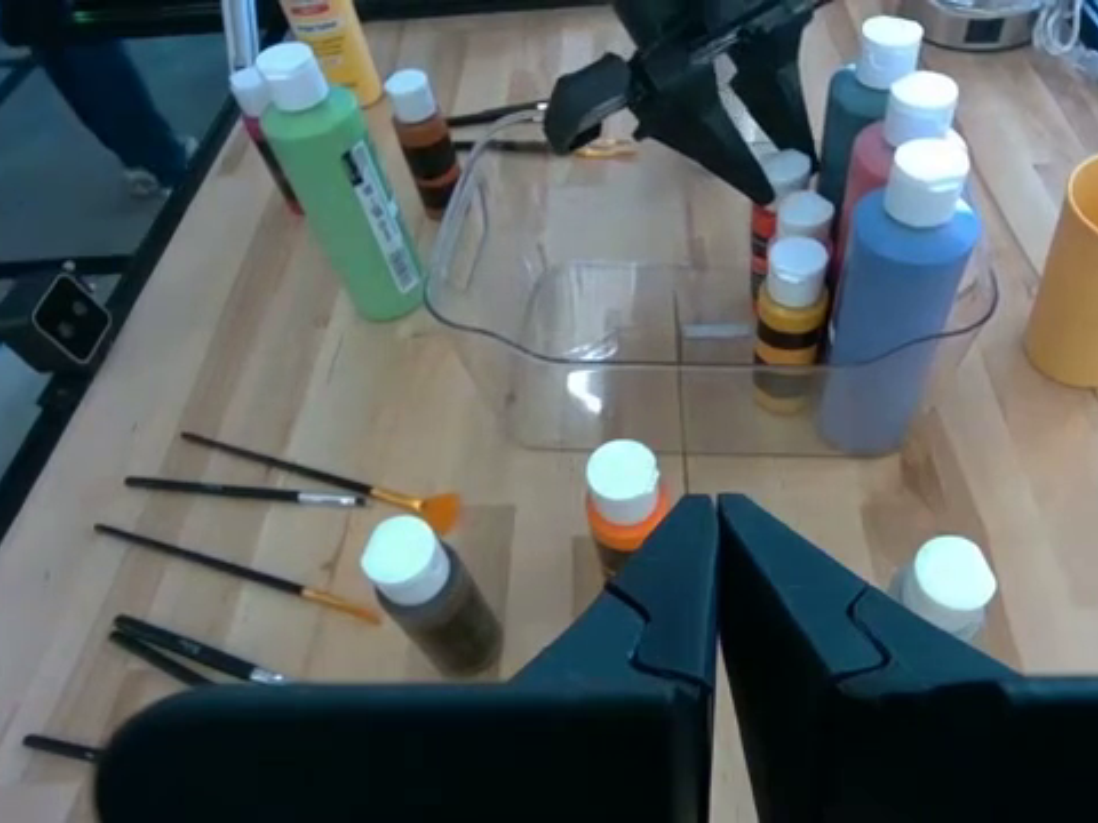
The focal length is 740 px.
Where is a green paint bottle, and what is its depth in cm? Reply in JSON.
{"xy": [312, 124], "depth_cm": 36.6}
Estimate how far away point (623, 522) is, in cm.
28.1
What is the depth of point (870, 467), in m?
0.389
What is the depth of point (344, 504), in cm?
39.1
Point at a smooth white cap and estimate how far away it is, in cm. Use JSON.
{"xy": [623, 472], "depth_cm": 27.8}
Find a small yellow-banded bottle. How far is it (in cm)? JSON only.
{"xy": [794, 296], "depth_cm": 34.7}
